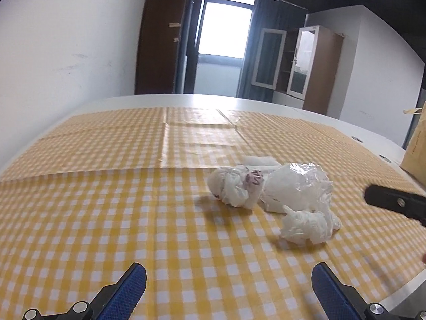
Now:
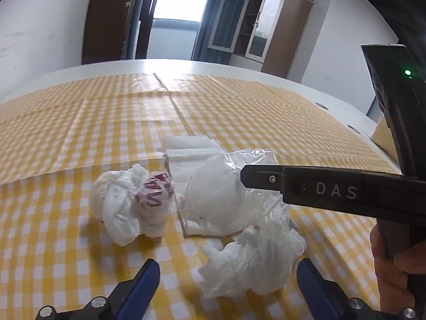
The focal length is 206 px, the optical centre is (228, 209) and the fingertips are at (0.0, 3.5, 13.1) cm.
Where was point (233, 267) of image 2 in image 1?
[300, 219]
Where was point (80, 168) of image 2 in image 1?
[186, 168]
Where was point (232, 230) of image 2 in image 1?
[296, 207]
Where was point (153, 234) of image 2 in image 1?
[248, 206]
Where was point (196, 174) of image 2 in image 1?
[270, 176]
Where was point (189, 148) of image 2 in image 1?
[261, 165]
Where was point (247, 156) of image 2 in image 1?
[304, 166]
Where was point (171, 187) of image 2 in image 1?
[263, 177]
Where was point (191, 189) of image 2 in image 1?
[268, 183]
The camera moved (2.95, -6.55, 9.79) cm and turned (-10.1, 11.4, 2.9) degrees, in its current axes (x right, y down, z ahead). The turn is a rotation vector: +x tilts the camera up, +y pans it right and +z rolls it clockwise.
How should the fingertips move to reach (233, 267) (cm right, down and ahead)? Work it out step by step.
Same point in image 1: (300, 219)
Lens distortion: small
Corrected for the turn = (300, 219) rotated by (10.1, -11.4, -2.9) degrees = (256, 180)
Disparity in y = 180 - 267 = -87 px
Pixels from centre = 180 - 209 = -29 px
Depth = (focal length * move down - pixels from centre * move ahead) / disparity = (206 * (-6.55) - (-29) * 9.79) / (-87) = (-1349.3 - (-283.91)) / (-87) = -1065.39 / (-87) = 12.2 cm
Right of the camera = (x - centre x) * depth / focal length = (233 - 228) * 12.2 / 206 = 0.3 cm
Down from the camera = (y - centre y) * depth / focal length = (267 - 209) * 12.2 / 206 = 3.4 cm
Offset = (right, down, depth) - fingertips = (0.3, 3.4, 12.2) - (0.0, 3.5, 13.1) = (0.3, -0.1, -0.9) cm
Between the fingers? yes
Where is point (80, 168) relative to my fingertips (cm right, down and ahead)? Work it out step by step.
Same point in image 1: (186, 168)
Lens distortion: too large to triangulate
Estimated depth: about 17.2 cm
Right of the camera: about -15.5 cm
Down from the camera: about -4.3 cm
Offset = (right, down, depth) - fingertips = (-15.5, -4.3, 17.2) - (0.0, 3.5, 13.1) = (-15.5, -7.8, 4.1) cm
Between the fingers? no
